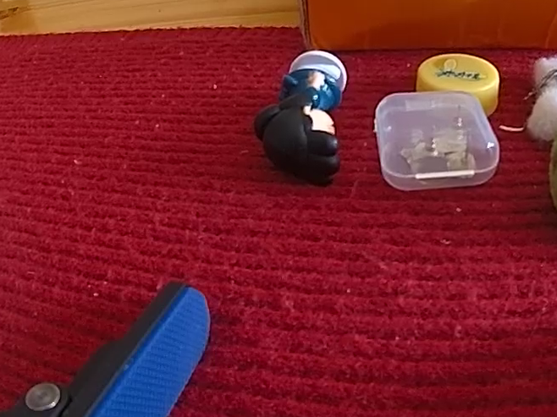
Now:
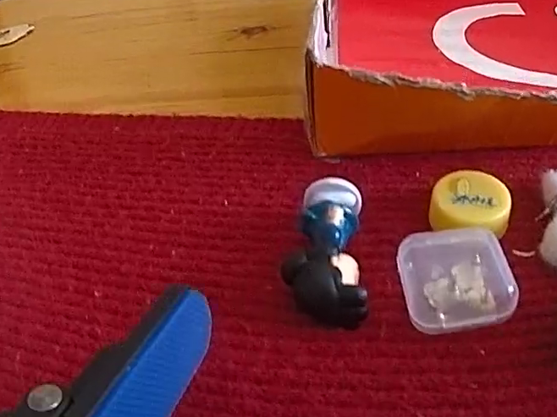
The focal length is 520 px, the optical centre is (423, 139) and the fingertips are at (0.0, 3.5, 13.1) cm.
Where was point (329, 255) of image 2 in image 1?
[302, 106]
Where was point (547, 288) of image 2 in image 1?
[534, 159]
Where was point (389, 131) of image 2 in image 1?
[381, 21]
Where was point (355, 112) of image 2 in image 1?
out of view
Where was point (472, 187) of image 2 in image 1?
[459, 65]
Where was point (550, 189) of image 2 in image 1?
[541, 72]
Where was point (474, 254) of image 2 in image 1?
[456, 119]
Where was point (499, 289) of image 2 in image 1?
[478, 146]
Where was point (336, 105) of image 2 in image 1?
out of view
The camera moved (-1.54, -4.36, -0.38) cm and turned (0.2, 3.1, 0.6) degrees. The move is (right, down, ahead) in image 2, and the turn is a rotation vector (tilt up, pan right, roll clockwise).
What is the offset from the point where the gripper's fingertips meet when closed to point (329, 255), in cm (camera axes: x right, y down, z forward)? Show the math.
Match in image 1: (302, 106)
Lens distortion: small
Corrected for the turn = (302, 106) rotated by (-0.2, -3.1, -0.6) degrees = (272, 109)
Shift in y = 109 - 255 = -146 px
Pixels from centre = 109 - 139 = -30 px
Depth = (focal length * move down - pixels from centre * move ahead) / shift = (520 * (-4.36) - (-30) * (-0.38)) / (-146) = (-2267.2 - 11.4) / (-146) = -2278.6 / (-146) = 15.6 cm
Right of the camera = (x - centre x) * depth / focal length = (329 - 423) * 15.6 / 520 = -2.8 cm
Down from the camera = (y - centre y) * depth / focal length = (255 - 139) * 15.6 / 520 = 3.5 cm
Offset = (right, down, depth) - fingertips = (-2.8, 3.5, 15.6) - (0.0, 3.5, 13.1) = (-2.8, 0.0, 2.5) cm
Is that point where the fingertips would close? no
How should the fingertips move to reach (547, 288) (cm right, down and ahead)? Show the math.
Match in image 1: (534, 159)
Lens distortion: small
Corrected for the turn = (534, 159) rotated by (-0.2, -3.1, -0.6) degrees = (505, 160)
Shift in y = 160 - 288 = -128 px
Pixels from centre = 160 - 139 = 21 px
Depth = (focal length * move down - pixels from centre * move ahead) / shift = (520 * (-4.36) - 21 * (-0.38)) / (-128) = (-2267.2 - (-7.98)) / (-128) = -2259.22 / (-128) = 17.7 cm
Right of the camera ≈ 4.4 cm
Down from the camera ≈ 5.3 cm
Offset = (right, down, depth) - fingertips = (4.4, 5.3, 17.7) - (0.0, 3.5, 13.1) = (4.4, 1.8, 4.6) cm
Is that point where the fingertips would close? no
